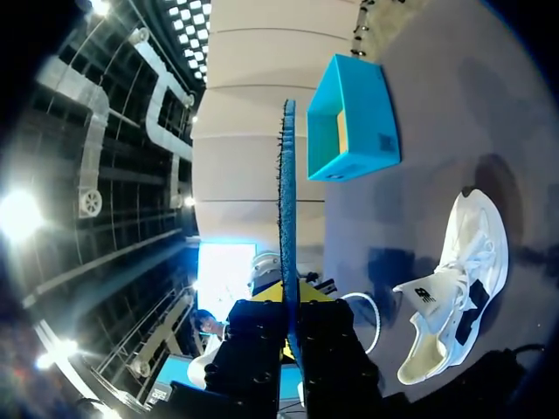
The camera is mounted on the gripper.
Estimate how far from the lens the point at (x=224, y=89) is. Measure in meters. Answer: 1.72 m
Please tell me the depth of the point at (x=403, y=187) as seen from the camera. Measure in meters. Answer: 0.36 m
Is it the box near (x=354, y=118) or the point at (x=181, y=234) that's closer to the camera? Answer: The box near (x=354, y=118)
